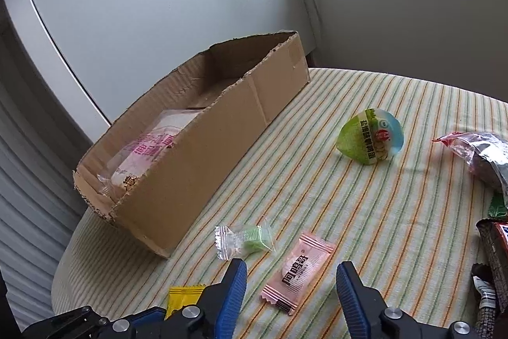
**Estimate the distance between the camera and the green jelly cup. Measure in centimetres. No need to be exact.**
Roughly 16 cm.

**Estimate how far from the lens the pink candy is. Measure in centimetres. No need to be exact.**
Roughly 13 cm.

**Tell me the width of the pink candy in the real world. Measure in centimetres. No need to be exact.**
Roughly 2 cm.

